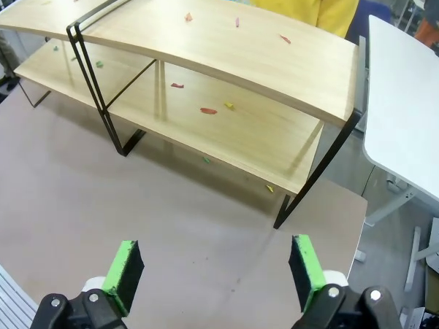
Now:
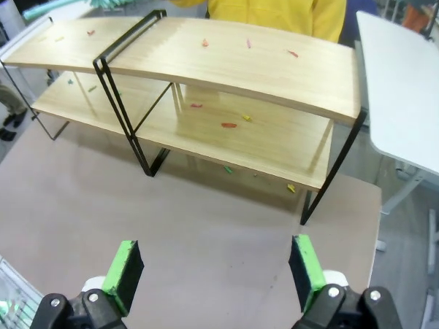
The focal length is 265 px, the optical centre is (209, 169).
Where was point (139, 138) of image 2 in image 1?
[111, 115]
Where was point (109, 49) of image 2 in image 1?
[85, 16]
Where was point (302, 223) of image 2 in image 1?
[275, 227]
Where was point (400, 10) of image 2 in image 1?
[414, 23]
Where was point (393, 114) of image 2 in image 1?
[391, 124]
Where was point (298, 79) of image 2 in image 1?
[286, 67]
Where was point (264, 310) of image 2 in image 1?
[221, 314]
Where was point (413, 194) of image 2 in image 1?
[401, 210]
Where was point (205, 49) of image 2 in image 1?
[189, 24]
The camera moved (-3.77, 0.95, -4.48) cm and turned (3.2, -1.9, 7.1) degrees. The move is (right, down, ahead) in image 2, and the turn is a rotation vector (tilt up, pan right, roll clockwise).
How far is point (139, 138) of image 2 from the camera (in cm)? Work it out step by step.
Match in image 1: (111, 115)
Lens distortion: too large to triangulate
Estimated depth ≈ 55.2 cm
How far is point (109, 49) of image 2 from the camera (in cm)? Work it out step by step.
Match in image 1: (85, 16)
Lens distortion: too large to triangulate
Estimated depth ≈ 40.2 cm
